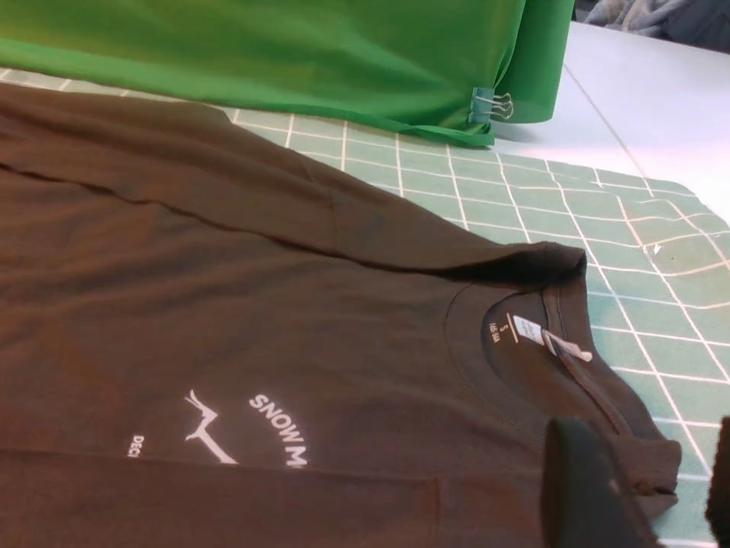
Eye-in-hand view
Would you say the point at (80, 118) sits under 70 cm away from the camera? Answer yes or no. Yes.
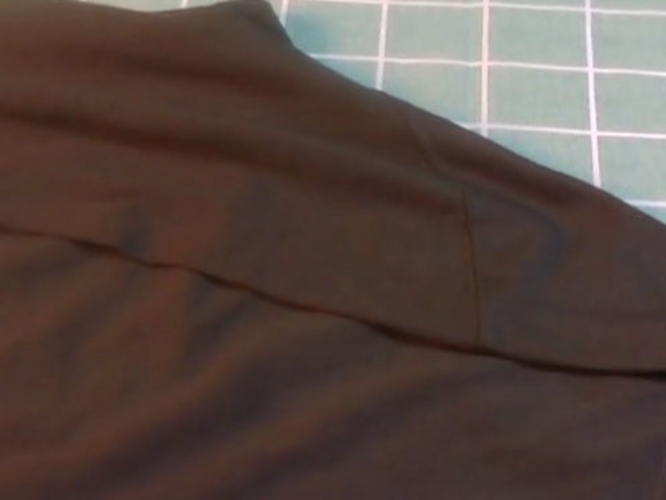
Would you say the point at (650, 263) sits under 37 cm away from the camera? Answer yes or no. No.
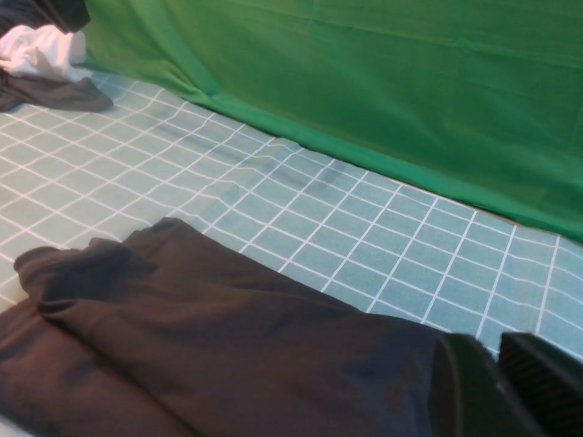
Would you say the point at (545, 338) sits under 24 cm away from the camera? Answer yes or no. No.
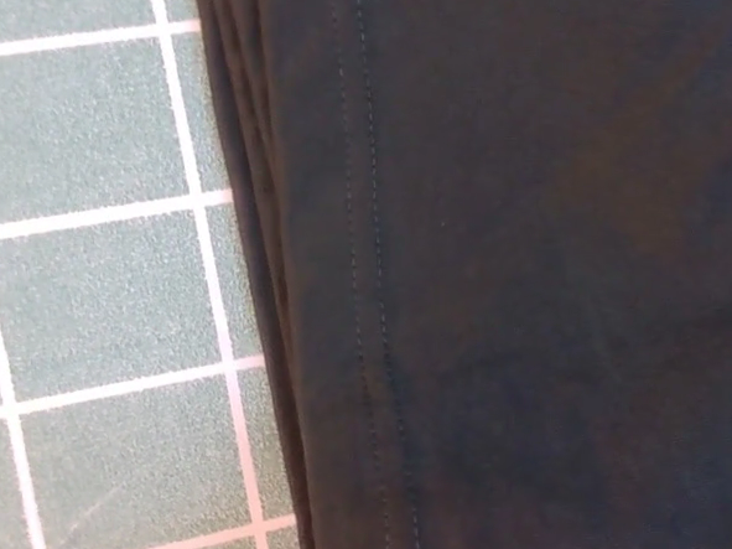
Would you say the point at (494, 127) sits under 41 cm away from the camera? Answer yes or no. Yes.
